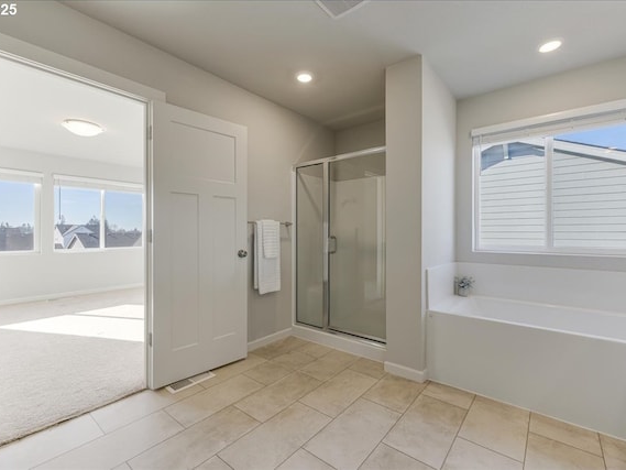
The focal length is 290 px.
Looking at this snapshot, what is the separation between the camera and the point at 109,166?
579 cm

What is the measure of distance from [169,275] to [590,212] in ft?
11.3

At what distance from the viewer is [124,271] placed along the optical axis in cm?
602

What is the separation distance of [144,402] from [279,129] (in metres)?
2.70

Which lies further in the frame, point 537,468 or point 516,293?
point 516,293

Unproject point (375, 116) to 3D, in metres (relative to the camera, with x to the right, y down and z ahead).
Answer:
(0.74, -1.41, 3.47)

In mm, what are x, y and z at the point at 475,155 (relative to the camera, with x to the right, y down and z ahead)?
(1634, -794, 2925)

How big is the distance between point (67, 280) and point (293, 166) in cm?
476

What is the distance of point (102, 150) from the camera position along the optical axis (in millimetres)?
4925

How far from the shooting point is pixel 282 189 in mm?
3243

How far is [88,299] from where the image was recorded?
5.00m

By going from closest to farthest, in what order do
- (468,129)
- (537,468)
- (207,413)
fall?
(537,468)
(207,413)
(468,129)

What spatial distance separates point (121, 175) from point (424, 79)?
5.95 meters

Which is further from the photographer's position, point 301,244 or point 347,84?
point 301,244

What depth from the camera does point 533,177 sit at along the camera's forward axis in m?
2.68

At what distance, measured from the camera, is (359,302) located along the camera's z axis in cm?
304

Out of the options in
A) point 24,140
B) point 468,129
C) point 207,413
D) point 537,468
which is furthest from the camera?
point 24,140

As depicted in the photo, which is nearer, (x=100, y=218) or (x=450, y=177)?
(x=450, y=177)

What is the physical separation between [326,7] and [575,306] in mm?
2942

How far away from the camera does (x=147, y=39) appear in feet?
6.92

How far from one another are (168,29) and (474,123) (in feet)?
8.99

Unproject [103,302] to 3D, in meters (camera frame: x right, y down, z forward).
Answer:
(-3.38, 1.09, 4.83)

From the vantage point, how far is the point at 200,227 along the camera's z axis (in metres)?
2.42
